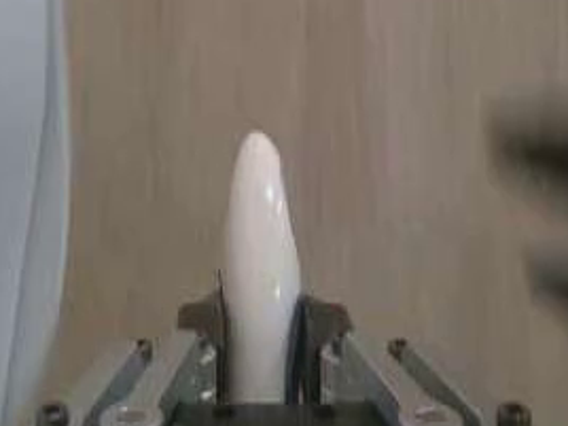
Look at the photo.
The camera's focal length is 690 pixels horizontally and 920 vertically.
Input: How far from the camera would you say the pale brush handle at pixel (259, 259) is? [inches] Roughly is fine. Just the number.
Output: 8
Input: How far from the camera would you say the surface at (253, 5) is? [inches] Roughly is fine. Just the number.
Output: 21
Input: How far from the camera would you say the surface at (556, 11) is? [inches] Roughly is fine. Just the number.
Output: 18
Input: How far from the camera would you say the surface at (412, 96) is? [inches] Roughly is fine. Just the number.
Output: 19
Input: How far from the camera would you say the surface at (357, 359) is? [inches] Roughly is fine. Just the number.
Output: 6
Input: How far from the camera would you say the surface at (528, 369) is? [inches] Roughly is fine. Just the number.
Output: 18
